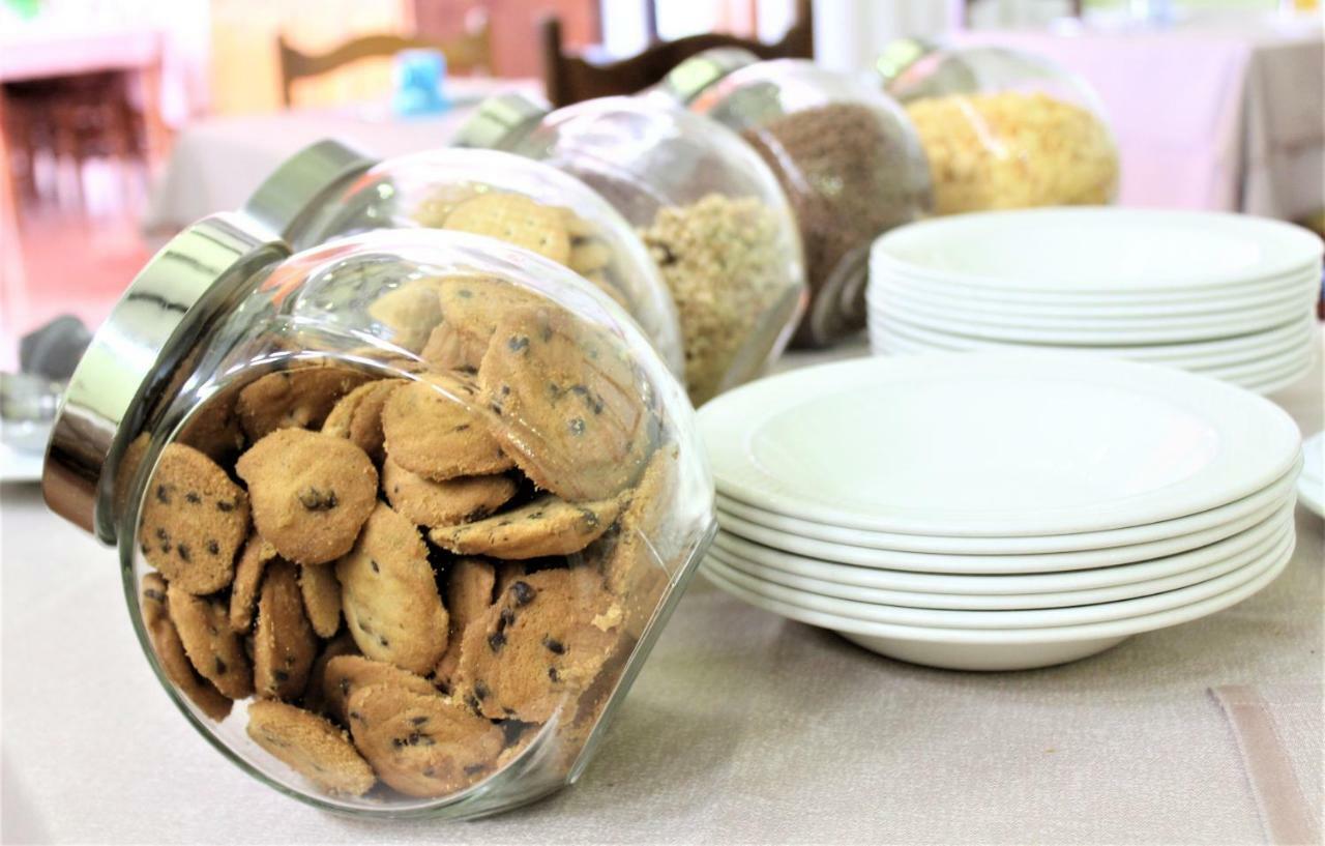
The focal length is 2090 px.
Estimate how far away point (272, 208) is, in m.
0.957
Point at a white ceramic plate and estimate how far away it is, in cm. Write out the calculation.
Location: (992, 443)
Edges: (705, 443), (1299, 443)
Size in pixels = 1299 - 705 = 594 px
Actual size: about 26.9 cm
Distance = focal length * actual size / size in pixels = 2090 * 26.9 / 594 = 94.6 cm
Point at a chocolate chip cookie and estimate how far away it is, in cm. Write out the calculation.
Location: (531, 529)
Edges: (434, 543), (619, 512)
Size in pixels = sqrt((619 - 434)^2 + (543 - 512)^2) = 188 px
Actual size: about 6.5 cm
Distance = focal length * actual size / size in pixels = 2090 * 6.5 / 188 = 72.3 cm
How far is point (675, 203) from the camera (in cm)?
111.3
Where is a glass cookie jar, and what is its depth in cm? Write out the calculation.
Location: (387, 508)
Edges: (95, 344), (647, 651)
Size in pixels = sqrt((647 - 95)^2 + (651 - 344)^2) = 632 px
Actual size: about 22.6 cm
Distance = focal length * actual size / size in pixels = 2090 * 22.6 / 632 = 74.7 cm
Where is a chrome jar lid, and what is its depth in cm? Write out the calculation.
Location: (145, 359)
Edges: (52, 508), (235, 216)
Size in pixels = sqrt((235 - 52)^2 + (508 - 216)^2) = 345 px
Actual size: about 12.4 cm
Distance = focal length * actual size / size in pixels = 2090 * 12.4 / 345 = 75.1 cm
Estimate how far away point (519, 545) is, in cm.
71.5
